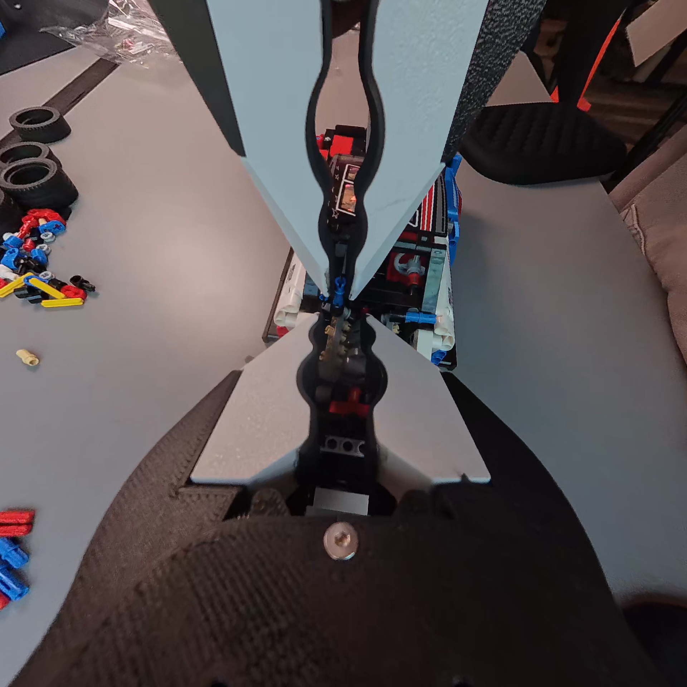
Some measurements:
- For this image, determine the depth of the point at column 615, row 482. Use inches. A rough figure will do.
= 6
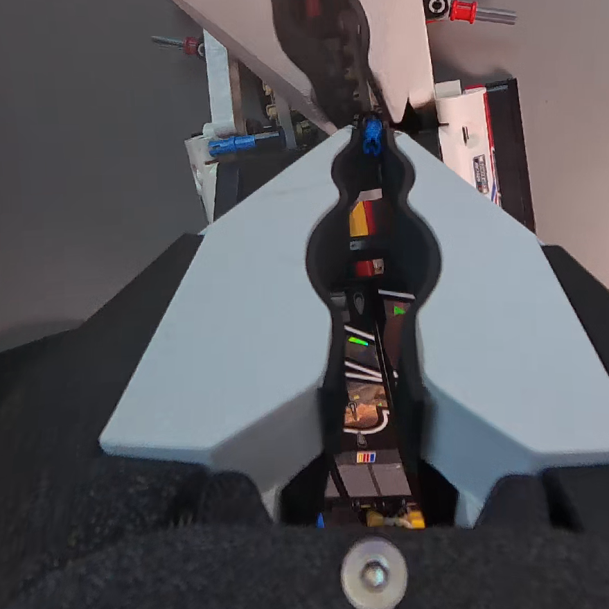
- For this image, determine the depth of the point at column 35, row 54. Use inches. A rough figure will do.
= 9
